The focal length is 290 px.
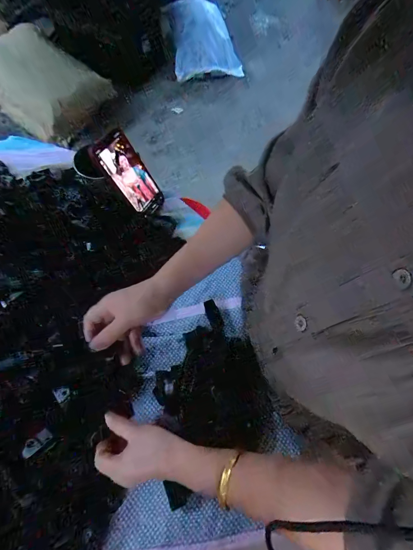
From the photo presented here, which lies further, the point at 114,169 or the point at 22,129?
the point at 22,129

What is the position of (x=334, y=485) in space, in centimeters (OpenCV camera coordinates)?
(11.9, 19.5, 26.7)

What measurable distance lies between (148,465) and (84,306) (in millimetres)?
235

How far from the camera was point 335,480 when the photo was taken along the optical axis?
27.0 cm

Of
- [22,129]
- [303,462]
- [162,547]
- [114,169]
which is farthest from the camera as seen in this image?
[22,129]

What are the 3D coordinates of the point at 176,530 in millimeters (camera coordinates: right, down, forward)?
(-41, 344, 386)

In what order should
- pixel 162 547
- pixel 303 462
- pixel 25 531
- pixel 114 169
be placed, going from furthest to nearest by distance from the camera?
1. pixel 114 169
2. pixel 162 547
3. pixel 25 531
4. pixel 303 462

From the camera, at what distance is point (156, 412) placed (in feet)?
1.371

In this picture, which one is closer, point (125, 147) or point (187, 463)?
point (187, 463)

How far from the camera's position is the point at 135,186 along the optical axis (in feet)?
1.771

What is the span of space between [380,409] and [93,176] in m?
0.525

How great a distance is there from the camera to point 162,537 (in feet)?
1.251

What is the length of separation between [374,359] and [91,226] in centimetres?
46.8

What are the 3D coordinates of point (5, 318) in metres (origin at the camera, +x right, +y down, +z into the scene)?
(-0.271, 0.059, 0.388)

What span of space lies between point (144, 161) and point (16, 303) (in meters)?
0.329

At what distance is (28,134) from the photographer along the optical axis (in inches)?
76.10

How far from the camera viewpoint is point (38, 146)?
0.654m

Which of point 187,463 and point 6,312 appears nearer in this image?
point 187,463

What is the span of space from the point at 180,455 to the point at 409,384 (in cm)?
25.0

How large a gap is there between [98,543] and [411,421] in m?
0.422

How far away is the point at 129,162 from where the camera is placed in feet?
1.710

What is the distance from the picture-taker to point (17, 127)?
6.275ft

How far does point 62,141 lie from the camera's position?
67.09 inches
